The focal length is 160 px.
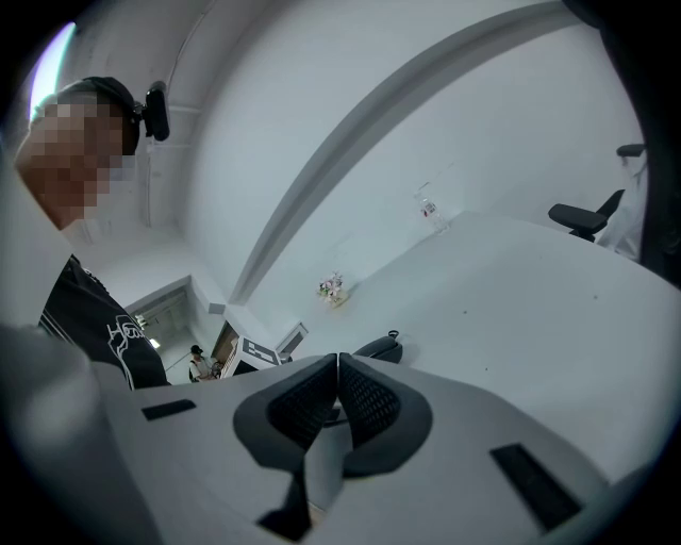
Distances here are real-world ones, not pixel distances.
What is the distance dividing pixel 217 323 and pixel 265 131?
2.952 metres

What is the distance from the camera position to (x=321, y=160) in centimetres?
81.4

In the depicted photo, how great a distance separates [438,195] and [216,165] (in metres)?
1.670

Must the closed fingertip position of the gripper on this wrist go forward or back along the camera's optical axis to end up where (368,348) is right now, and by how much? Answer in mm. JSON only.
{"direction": "forward", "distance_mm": 131}

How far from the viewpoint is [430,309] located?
30.8cm

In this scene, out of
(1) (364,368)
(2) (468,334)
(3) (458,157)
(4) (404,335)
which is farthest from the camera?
(3) (458,157)

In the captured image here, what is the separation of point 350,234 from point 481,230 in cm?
70.7

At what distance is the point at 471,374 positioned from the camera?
13.8 cm

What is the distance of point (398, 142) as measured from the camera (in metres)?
0.675

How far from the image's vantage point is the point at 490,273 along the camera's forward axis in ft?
0.799

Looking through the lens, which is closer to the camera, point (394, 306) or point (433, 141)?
point (394, 306)

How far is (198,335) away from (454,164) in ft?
20.145

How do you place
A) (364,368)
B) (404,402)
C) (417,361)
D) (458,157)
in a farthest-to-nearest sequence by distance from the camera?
1. (458,157)
2. (417,361)
3. (364,368)
4. (404,402)

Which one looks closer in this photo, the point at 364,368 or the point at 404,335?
the point at 364,368

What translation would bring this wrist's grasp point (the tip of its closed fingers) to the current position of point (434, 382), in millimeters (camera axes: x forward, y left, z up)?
(-47, -50, 2)

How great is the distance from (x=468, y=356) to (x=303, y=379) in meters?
0.212

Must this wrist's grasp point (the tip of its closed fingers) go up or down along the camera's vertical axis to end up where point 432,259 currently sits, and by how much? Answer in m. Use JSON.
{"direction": "up", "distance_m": 0.098}

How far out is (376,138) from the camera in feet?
2.332

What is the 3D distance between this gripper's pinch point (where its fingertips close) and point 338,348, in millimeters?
390

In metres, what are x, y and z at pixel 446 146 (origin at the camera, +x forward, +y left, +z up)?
(0.588, -0.519, 0.623)

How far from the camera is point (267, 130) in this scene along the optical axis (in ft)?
2.482

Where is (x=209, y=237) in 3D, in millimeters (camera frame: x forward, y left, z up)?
(1407, 1401, 365)

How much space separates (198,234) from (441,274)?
2.270m

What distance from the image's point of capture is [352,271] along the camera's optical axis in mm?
1078

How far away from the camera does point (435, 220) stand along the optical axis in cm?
63.6

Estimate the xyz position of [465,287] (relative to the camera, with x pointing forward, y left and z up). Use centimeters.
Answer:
(27.3, -24.8, -3.1)

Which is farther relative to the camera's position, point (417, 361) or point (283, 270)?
point (283, 270)
